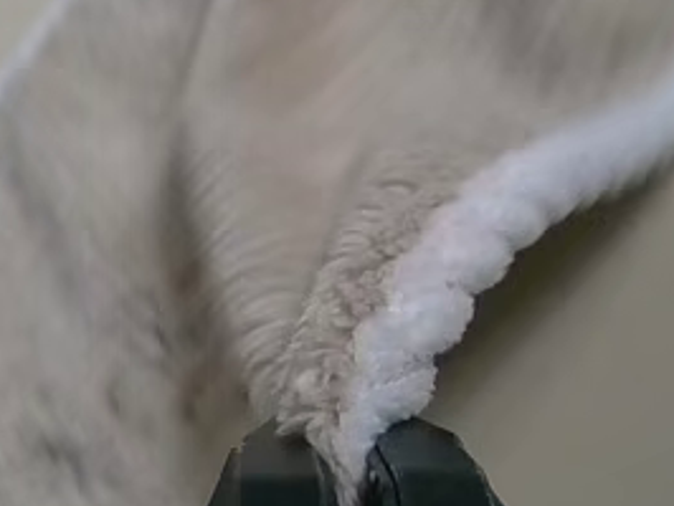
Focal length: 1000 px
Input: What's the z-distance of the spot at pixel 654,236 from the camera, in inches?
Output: 5.9
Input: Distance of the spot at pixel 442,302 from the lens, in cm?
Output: 9.6
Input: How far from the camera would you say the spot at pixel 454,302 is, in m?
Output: 0.098
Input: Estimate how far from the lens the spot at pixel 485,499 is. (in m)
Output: 0.074
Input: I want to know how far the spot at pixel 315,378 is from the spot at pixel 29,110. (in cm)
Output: 17.3
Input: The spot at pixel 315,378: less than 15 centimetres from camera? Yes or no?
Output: Yes.
